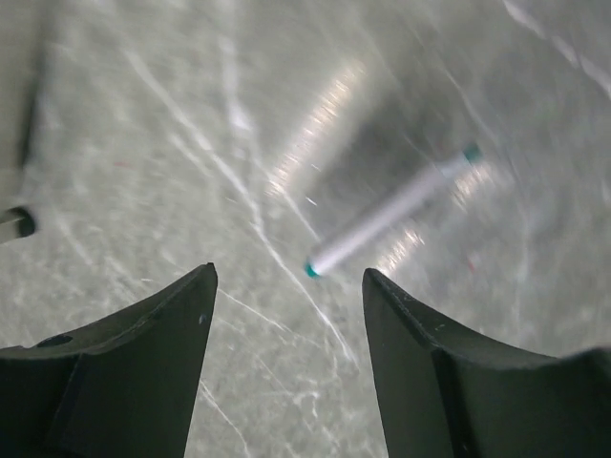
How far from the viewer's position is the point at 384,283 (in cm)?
12.0

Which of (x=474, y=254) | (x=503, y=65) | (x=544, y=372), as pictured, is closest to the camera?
(x=544, y=372)

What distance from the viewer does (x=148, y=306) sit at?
0.098 m

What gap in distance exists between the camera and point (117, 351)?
72mm

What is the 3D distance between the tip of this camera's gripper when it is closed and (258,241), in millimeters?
86

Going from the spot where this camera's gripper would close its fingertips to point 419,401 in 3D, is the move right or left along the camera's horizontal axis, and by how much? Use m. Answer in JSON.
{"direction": "right", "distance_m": 0.029}

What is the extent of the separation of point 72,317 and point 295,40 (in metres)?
0.285

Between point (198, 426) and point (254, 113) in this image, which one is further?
point (198, 426)

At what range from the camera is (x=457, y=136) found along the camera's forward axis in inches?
6.99

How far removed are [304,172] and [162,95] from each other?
0.092 meters

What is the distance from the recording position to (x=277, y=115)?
19.7cm

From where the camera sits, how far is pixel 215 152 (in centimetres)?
21.6

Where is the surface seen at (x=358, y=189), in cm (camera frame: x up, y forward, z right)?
(2.3, 20.1, 2.9)

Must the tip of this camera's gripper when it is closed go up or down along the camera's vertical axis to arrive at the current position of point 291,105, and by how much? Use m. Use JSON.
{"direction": "up", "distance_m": 0.083}

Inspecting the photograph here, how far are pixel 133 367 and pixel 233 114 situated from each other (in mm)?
156

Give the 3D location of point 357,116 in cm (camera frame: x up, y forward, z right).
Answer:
(5.7, 18.7, 2.7)

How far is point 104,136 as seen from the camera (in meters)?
0.232

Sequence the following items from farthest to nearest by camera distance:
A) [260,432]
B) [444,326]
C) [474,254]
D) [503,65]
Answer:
[260,432], [474,254], [503,65], [444,326]

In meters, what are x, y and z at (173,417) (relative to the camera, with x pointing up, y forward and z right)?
(-0.051, 0.103, -0.036)

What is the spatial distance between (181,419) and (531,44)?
0.637ft

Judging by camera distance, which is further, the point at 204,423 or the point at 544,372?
the point at 204,423

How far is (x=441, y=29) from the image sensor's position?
16.2 centimetres

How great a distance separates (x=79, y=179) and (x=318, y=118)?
0.563ft

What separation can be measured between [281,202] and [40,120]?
0.558ft

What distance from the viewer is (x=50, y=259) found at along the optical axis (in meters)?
0.291

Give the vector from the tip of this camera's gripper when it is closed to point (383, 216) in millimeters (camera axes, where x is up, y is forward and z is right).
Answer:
(26, 54, 49)

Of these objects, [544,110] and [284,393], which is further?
[284,393]
